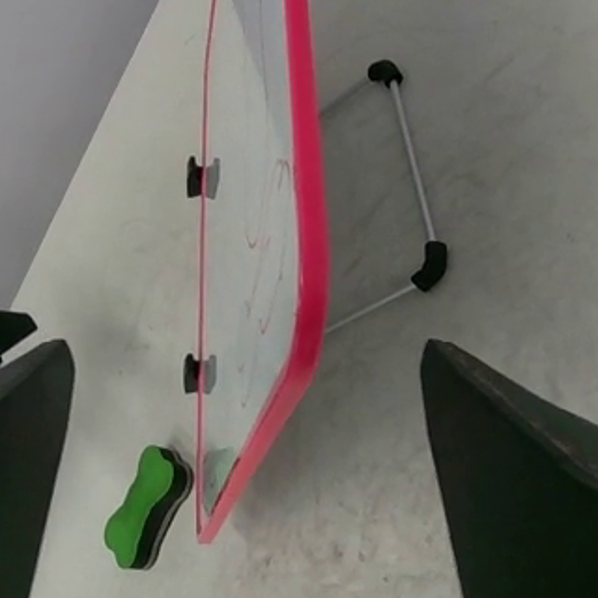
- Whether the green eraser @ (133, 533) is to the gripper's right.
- No.
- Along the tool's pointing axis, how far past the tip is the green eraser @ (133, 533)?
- 0.079m.
